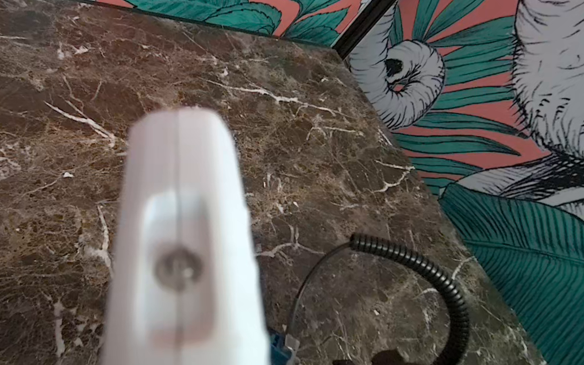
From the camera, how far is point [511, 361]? Depth: 642 mm.
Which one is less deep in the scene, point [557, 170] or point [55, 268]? Closer: point [55, 268]
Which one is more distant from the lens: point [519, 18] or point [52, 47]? That's point [519, 18].
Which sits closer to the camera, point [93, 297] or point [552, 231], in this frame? Point [93, 297] is closer.
